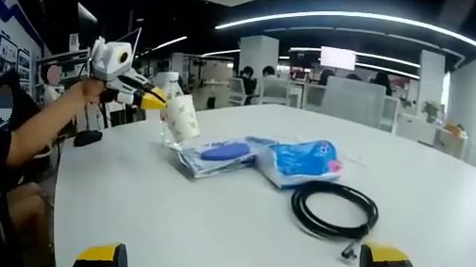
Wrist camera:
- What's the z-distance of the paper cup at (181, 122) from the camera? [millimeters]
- around 382 millimeters
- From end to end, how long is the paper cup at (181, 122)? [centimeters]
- around 8.6 centimeters
